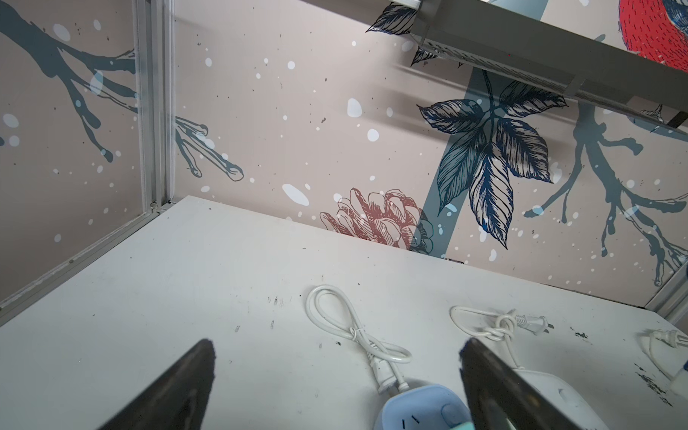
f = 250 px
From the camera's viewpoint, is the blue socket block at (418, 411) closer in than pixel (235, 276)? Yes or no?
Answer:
yes
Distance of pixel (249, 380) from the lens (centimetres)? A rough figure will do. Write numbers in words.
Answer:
twenty-five centimetres
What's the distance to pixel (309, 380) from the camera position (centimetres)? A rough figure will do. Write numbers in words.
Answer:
twenty-seven centimetres
